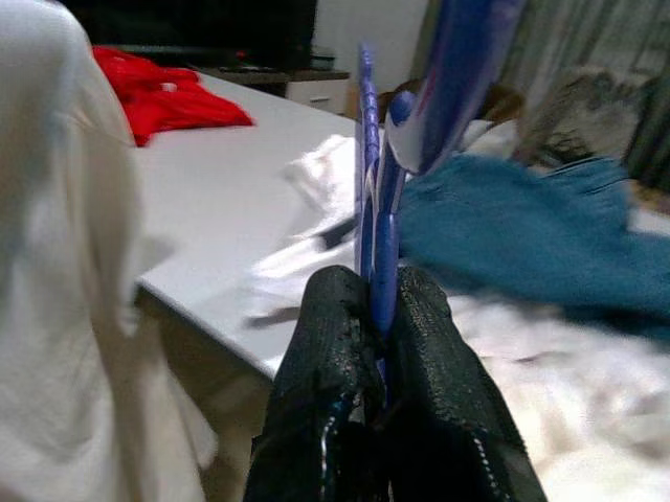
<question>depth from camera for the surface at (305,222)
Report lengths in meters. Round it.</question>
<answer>0.49 m, roughly.</answer>
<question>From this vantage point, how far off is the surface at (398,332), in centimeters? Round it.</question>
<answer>The depth is 7 cm.</answer>
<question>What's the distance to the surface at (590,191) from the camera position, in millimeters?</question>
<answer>The surface at (590,191) sits about 412 mm away.</answer>
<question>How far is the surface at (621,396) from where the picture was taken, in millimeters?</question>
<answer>273 mm from the camera.</answer>
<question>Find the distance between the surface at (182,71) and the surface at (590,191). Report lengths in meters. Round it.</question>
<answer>That's roughly 0.73 m.</answer>
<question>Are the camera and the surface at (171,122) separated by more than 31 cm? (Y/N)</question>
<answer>Y</answer>
